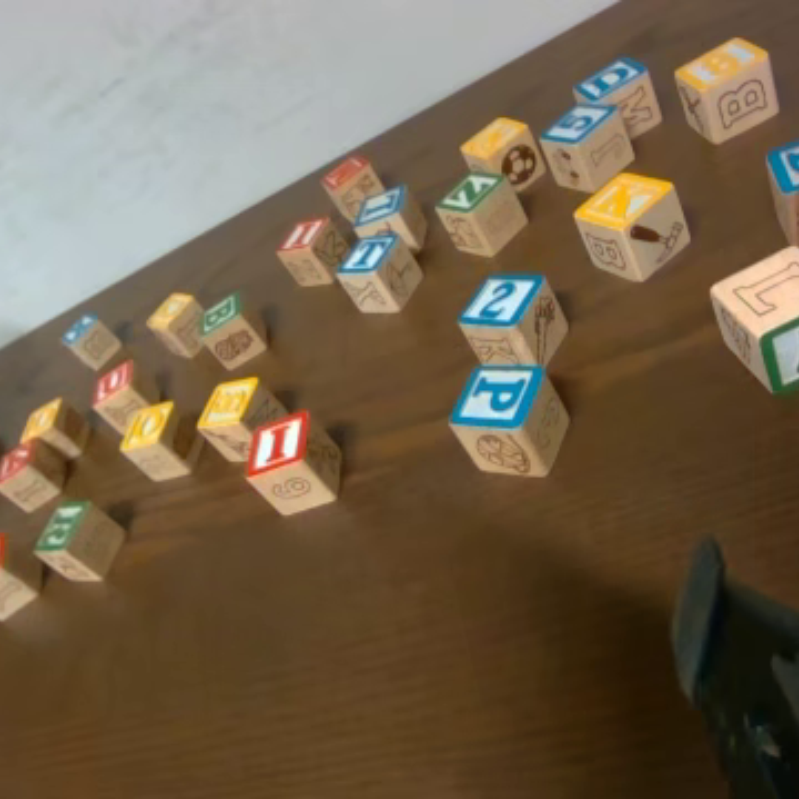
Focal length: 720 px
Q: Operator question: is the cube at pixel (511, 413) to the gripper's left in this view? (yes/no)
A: No.
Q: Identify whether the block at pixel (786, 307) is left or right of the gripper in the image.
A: right
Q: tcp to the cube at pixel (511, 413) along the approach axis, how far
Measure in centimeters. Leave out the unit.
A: 16.0
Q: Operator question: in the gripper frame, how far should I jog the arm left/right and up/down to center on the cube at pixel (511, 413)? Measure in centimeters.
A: 7.3 right, then 4.1 down
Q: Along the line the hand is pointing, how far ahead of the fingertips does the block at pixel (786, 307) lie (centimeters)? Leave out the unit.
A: 14.4
